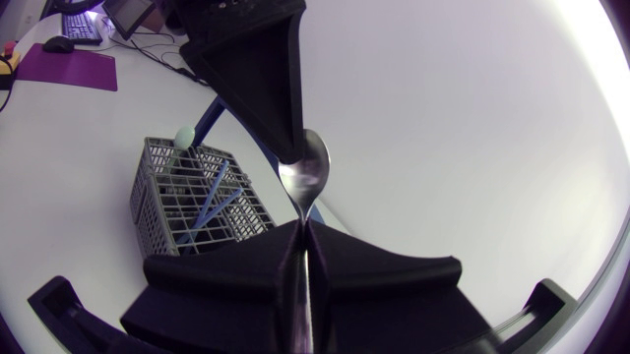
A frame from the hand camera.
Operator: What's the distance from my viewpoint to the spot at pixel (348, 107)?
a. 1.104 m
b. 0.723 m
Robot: b. 0.723 m
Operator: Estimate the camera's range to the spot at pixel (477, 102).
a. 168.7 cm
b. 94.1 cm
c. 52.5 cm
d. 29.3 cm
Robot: c. 52.5 cm
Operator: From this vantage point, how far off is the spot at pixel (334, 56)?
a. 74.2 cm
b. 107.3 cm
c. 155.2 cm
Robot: a. 74.2 cm
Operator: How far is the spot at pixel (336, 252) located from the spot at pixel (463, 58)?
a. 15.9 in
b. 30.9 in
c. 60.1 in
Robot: b. 30.9 in
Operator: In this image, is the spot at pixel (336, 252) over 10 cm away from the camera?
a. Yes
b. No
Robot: b. No
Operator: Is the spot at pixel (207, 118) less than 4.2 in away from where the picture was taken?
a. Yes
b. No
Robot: b. No
